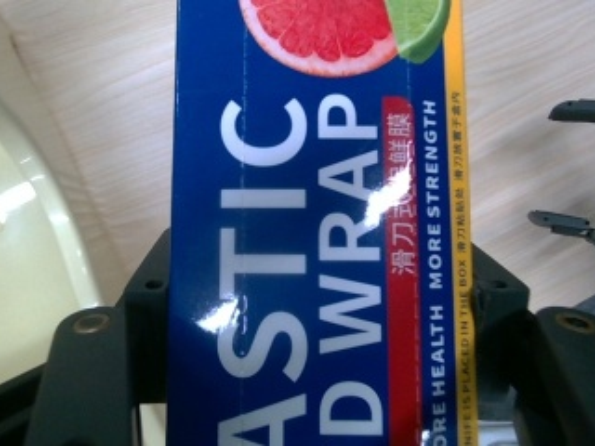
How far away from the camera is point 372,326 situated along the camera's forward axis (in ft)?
0.237

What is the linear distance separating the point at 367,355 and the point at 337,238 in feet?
0.069

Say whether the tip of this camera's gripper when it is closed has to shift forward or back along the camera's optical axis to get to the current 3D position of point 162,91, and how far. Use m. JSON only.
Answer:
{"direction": "forward", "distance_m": 0.199}

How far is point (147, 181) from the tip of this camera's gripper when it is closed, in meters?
0.237

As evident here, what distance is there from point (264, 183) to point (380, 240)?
2.3 cm

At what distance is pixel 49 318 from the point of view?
295 millimetres

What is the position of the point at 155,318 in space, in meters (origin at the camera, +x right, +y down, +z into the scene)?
(-0.026, 0.018, 0.072)

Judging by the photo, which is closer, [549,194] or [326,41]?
[326,41]

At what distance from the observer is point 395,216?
0.074m

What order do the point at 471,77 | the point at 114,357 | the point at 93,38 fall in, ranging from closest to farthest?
the point at 114,357
the point at 93,38
the point at 471,77

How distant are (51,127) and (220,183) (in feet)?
0.912

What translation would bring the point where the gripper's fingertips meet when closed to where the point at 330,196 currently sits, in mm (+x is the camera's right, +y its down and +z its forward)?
(4, -11, -40)

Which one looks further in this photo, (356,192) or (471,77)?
(471,77)

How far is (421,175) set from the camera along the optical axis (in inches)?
2.96

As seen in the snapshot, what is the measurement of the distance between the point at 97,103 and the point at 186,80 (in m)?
0.272

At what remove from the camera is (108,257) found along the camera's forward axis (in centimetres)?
30.6

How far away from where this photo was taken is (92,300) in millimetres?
168

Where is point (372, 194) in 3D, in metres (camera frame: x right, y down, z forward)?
(0.013, -0.005, 0.074)

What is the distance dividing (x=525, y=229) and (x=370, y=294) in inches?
16.31

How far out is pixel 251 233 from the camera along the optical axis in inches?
2.79

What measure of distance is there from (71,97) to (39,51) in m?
0.039

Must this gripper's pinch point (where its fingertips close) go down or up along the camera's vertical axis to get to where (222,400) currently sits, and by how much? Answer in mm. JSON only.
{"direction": "down", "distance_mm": 24}

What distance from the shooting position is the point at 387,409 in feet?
0.234

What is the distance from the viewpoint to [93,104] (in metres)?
0.297

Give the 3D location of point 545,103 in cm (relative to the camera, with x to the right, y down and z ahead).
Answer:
(24.8, -12.0, 42.2)

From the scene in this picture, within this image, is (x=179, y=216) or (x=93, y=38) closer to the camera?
(x=179, y=216)

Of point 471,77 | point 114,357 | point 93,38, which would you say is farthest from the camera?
point 471,77
